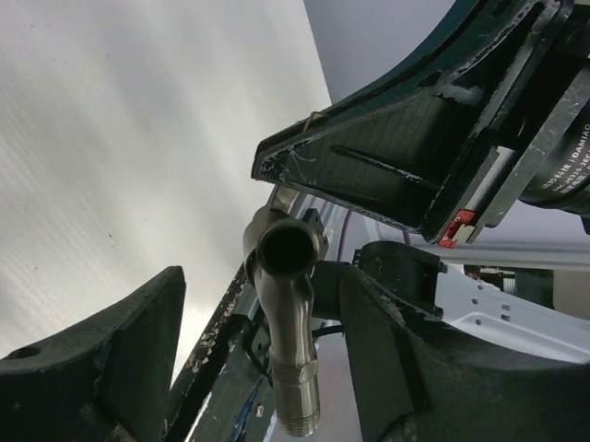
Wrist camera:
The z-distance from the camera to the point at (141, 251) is 262 millimeters.
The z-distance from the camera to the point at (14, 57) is 187 millimeters.
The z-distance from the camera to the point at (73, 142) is 217 millimeters.
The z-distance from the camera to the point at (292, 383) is 157 millimeters.
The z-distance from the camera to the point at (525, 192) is 183 millimeters.
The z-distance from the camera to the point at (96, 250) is 230 millimeters.
